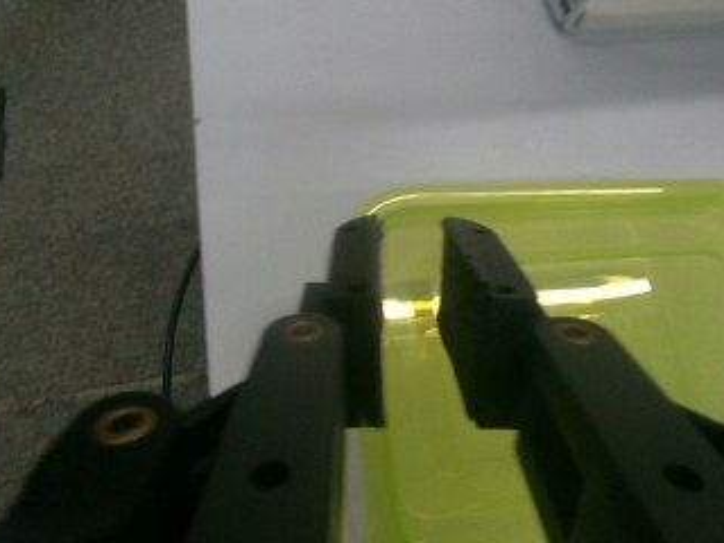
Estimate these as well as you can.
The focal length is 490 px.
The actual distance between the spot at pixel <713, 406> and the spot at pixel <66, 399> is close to 851 millimeters.
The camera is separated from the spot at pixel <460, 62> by 230 millimeters.
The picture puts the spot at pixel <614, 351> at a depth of 71 millimeters.
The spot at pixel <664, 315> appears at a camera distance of 195 millimeters.
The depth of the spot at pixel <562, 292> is 193 millimeters.
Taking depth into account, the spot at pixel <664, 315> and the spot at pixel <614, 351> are 151 millimeters apart.
